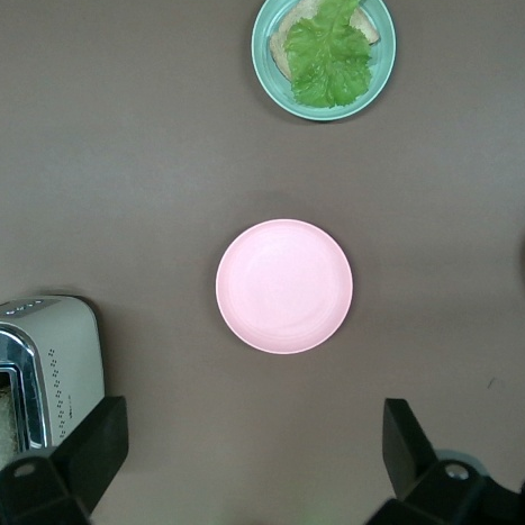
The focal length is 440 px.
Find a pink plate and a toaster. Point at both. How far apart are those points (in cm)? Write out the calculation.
Pink plate: pixel (284, 288), depth ≈ 65.7 cm
Toaster: pixel (29, 347), depth ≈ 50.0 cm
Offset in the image plane ≈ 30.2 cm
Depth offset = 65.7 - 50.0 = 15.7 cm
Straight-line distance = √(offset in the image plane² + depth offset²) = √(30.2² + 15.7²) = 34.0 cm
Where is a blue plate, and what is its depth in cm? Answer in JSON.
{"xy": [380, 14], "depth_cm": 59.9}
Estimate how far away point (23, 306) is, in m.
0.59
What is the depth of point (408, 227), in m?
0.65
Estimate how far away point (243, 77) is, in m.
0.62
